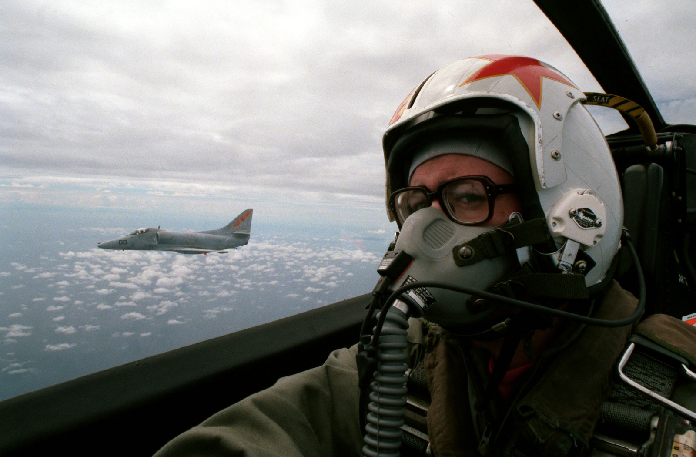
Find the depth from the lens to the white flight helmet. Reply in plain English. Measured from the camera, the white flight helmet is 16.9 in away.
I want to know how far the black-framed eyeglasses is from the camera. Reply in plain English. From the lens, the black-framed eyeglasses are about 18.2 in away.
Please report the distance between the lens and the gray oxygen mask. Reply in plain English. The gray oxygen mask appears at a camera distance of 16.4 in.
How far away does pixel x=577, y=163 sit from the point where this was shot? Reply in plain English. Pixel x=577, y=163 has a depth from the camera of 17.4 in.
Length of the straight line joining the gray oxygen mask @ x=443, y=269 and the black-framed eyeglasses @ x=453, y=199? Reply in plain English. The distance from the gray oxygen mask @ x=443, y=269 to the black-framed eyeglasses @ x=453, y=199 is 3.5 in.
